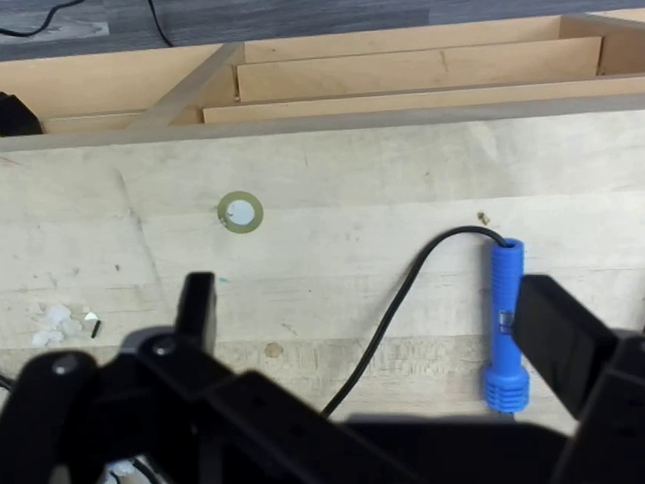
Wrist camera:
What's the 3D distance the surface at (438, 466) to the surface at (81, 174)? 28.0 cm.
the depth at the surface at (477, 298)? 35.2 cm.
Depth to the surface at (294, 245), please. 33.3 cm.
